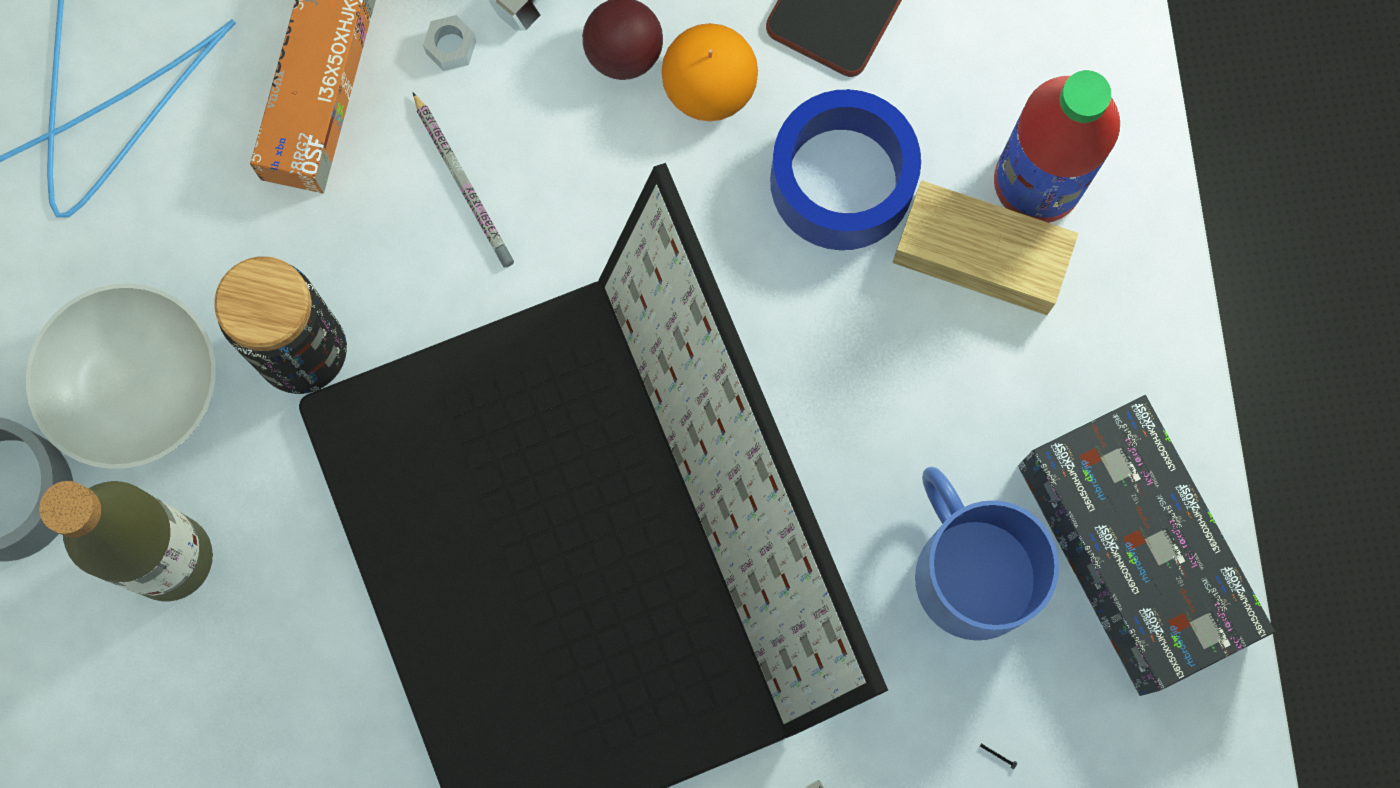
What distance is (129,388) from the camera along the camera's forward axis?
139.3cm

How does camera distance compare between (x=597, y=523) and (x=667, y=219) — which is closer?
(x=667, y=219)

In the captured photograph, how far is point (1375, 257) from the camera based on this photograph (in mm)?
2108

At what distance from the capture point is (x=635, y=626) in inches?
53.27

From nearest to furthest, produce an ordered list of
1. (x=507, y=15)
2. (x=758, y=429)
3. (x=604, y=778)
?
(x=758, y=429) → (x=604, y=778) → (x=507, y=15)

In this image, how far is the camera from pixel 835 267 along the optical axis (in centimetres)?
141.7

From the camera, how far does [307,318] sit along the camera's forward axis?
1.274m

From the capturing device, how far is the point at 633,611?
1355mm

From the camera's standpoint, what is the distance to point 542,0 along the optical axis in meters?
1.456

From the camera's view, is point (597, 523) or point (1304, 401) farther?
point (1304, 401)

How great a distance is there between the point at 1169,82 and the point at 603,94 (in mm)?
404

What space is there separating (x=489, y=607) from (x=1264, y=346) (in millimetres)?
1046

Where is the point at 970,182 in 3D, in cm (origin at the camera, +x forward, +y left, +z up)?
(143.1, -19.1, 14.9)

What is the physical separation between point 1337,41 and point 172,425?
4.439 ft

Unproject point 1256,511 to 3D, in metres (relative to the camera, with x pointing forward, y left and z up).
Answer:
(2.054, -0.563, -0.119)

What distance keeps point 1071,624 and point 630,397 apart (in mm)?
336

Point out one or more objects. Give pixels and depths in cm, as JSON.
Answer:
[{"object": "nut", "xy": [446, 29], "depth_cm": 144.1}, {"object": "bottle", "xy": [1057, 146], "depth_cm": 129.2}]

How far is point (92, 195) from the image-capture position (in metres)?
1.423
